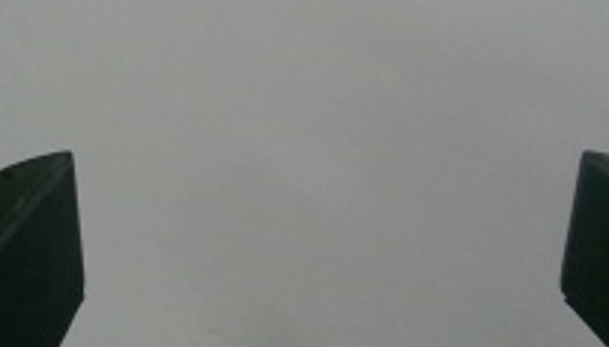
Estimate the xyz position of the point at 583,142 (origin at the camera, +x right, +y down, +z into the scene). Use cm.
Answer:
(8.7, -1.0, 20.8)

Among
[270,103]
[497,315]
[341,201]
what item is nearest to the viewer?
[497,315]

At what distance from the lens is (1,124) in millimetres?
228

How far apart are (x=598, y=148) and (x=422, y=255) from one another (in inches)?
2.63

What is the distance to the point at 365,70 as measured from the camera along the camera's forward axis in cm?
22.9

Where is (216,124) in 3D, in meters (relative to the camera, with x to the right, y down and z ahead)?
(-0.030, -0.017, 0.222)

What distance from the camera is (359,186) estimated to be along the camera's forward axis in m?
0.206

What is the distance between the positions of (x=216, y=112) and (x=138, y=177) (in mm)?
35

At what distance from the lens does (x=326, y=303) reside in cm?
18.8

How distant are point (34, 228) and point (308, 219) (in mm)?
126

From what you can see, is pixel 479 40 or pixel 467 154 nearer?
pixel 467 154

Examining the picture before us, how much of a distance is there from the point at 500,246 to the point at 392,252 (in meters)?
0.031

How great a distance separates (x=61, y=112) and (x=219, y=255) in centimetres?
8.4

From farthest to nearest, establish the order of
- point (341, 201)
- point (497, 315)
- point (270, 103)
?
point (270, 103) → point (341, 201) → point (497, 315)

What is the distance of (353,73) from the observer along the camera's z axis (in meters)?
0.228

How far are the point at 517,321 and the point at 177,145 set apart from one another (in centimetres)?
11.9

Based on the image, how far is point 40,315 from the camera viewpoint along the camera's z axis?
0.083 meters

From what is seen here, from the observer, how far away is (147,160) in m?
0.216

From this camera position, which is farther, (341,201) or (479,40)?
(479,40)

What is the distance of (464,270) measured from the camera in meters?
0.190

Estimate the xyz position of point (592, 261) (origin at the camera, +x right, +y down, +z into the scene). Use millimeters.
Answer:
(41, 13, 96)

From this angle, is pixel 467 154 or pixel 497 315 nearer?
pixel 497 315

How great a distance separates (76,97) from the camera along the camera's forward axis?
232 millimetres
